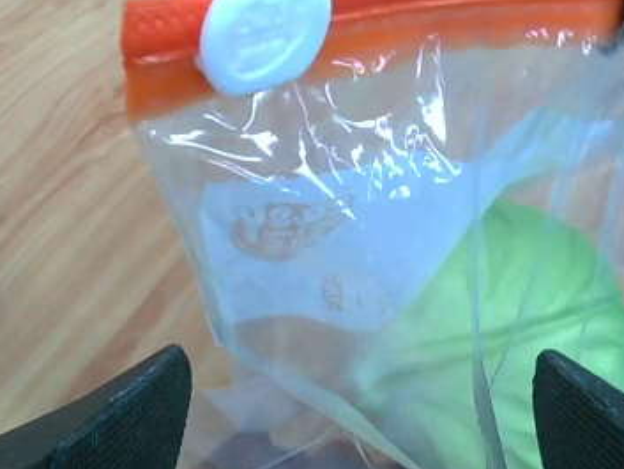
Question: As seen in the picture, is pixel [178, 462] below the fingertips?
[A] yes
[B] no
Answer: [A]

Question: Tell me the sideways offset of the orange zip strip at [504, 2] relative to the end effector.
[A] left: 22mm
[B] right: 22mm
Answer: [B]

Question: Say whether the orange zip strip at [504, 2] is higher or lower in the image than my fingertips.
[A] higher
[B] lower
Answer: [A]

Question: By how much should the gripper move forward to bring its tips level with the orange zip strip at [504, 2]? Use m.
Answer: 0.016m

